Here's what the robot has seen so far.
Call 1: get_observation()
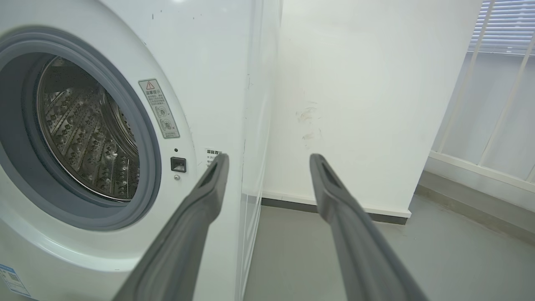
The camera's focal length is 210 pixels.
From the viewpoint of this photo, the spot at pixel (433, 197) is 117 cm away.
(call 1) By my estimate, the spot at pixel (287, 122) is 90 cm from the camera.
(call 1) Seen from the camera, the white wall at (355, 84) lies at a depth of 81 cm.
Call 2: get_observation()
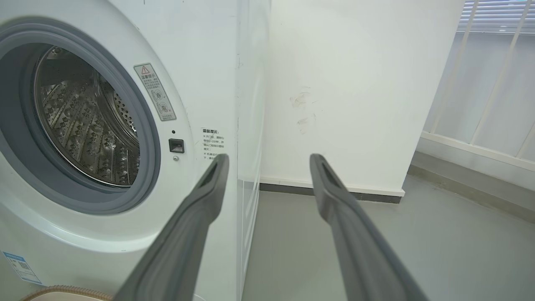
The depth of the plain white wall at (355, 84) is 83 cm.
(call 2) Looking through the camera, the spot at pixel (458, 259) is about 70 cm away.
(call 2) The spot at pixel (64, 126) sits 55 cm from the camera.
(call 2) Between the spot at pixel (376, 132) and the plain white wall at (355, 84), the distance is 24 cm.
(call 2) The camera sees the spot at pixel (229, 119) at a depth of 28 cm.
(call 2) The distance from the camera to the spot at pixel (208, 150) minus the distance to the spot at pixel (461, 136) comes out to -90 cm.
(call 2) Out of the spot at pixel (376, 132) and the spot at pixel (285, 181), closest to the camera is the spot at pixel (376, 132).
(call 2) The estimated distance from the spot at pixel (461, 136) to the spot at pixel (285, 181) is 113 cm.
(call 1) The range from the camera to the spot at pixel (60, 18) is 25 cm.
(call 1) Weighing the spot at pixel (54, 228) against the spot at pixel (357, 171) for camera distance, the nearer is the spot at pixel (54, 228).
